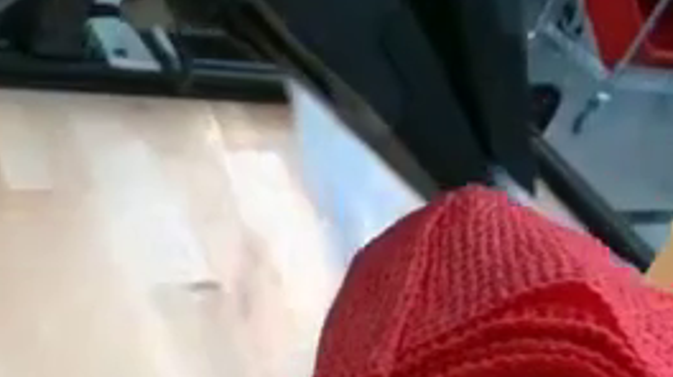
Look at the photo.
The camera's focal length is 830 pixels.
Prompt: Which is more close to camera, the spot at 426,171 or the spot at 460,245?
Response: the spot at 460,245

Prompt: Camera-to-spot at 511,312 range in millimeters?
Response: 91 mm

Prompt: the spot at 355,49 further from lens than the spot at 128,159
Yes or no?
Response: no

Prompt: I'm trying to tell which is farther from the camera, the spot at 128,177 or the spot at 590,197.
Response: the spot at 590,197

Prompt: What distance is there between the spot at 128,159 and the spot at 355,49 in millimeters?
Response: 374 mm

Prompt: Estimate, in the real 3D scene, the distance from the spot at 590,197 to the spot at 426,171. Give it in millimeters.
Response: 518 mm

